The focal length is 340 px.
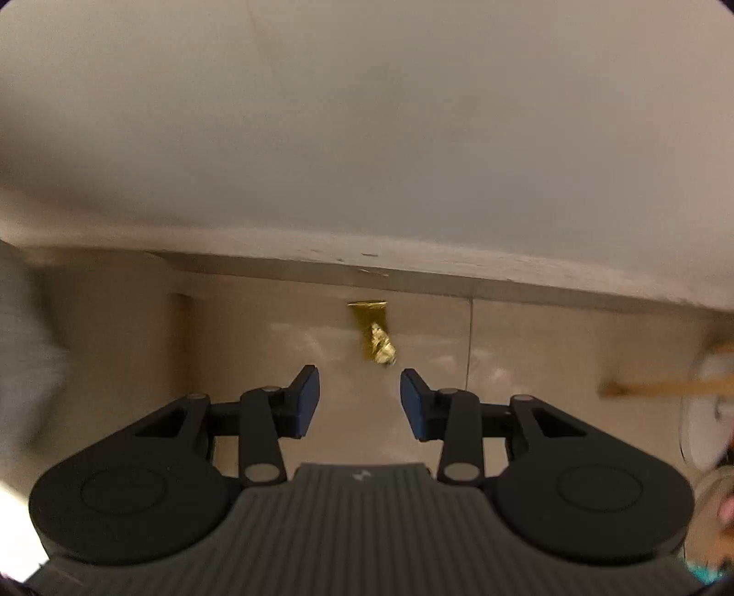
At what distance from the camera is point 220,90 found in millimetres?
89

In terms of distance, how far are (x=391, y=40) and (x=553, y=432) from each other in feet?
0.363

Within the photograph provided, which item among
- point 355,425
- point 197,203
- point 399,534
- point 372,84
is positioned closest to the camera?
point 399,534

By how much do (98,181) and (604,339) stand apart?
1.435 ft

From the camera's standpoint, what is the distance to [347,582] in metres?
0.033

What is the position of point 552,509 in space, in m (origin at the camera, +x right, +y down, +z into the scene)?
(0.031, 0.036, 0.042)

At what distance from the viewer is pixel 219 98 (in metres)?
0.092

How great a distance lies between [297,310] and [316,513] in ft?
0.809

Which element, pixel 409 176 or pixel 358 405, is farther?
pixel 358 405

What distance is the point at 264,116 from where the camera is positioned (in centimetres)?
10.2

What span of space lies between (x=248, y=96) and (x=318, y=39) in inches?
1.28

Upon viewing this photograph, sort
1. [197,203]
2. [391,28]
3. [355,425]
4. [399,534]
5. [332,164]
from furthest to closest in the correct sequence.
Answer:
[355,425] → [197,203] → [332,164] → [391,28] → [399,534]

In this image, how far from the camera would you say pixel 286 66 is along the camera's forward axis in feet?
0.267

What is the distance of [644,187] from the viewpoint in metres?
0.111

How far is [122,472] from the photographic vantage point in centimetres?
4.6

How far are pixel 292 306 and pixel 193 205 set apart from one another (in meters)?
0.143

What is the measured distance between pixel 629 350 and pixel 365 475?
15.00 inches

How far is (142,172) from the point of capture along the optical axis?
128 millimetres

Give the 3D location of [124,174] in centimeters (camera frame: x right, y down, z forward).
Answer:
(-11.6, -5.7, 12.8)

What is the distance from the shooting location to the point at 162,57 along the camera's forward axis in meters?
0.071

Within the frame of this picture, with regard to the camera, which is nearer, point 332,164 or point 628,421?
point 332,164

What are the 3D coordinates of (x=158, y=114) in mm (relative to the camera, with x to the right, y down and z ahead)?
(-75, -65, 95)

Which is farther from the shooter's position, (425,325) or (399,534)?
(425,325)
